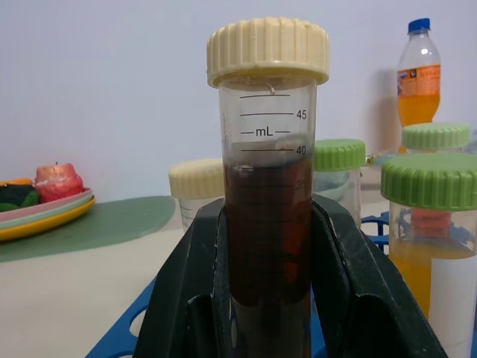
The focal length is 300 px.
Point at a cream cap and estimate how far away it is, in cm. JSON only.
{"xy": [269, 42], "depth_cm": 6.7}
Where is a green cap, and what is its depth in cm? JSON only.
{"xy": [433, 180], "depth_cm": 8.8}
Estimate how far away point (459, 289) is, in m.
0.097
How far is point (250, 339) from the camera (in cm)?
8.7
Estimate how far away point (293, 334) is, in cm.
8.6
